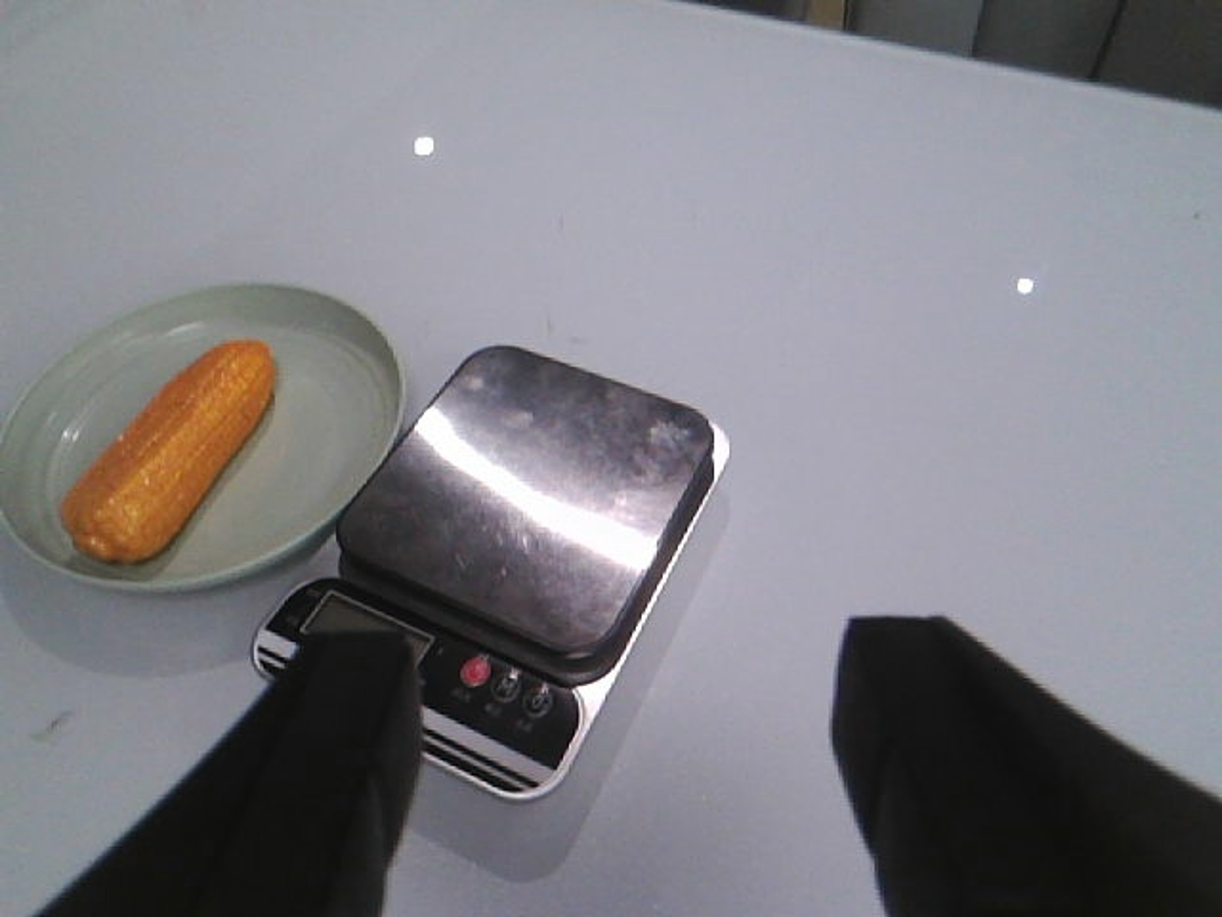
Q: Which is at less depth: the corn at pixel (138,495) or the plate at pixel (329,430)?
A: Should be the corn.
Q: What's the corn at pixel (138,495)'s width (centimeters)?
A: roughly 4.7 cm
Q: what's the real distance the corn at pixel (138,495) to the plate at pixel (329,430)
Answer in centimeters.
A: I get 9.8 cm.
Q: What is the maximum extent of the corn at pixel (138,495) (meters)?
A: 0.132 m or so.
